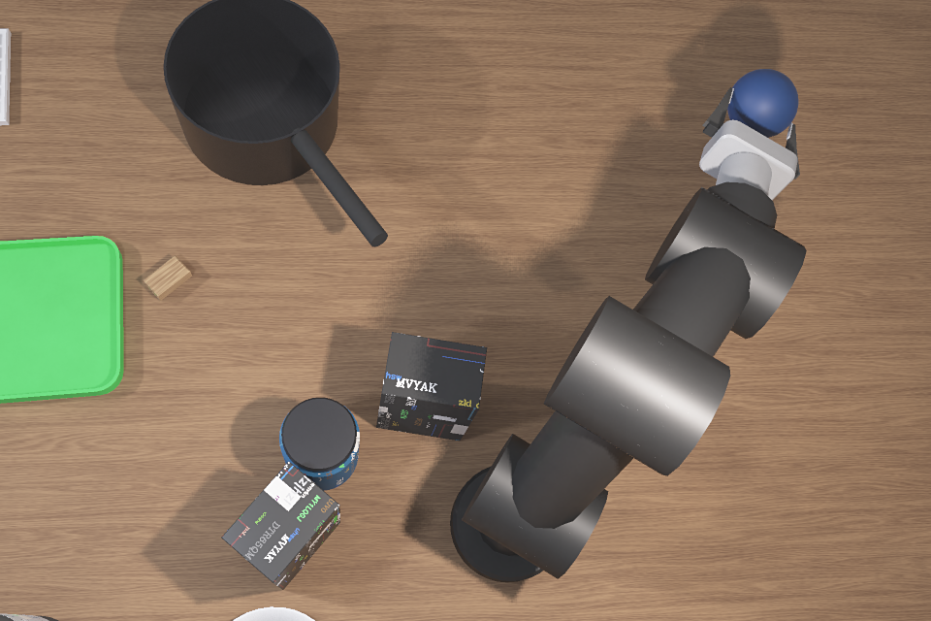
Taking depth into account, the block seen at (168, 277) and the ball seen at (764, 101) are 69.0 centimetres apart.
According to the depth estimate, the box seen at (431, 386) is 97.0 centimetres from the camera.
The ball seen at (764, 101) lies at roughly 99.8 centimetres from the camera.
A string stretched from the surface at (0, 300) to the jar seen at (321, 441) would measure 43.4 centimetres.
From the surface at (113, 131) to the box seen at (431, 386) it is 54.8 centimetres.
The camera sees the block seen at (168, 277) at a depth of 113.0 centimetres.
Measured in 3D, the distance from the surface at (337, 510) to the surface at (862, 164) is 84.9 centimetres.
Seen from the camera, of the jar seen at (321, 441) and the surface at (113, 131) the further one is the surface at (113, 131).
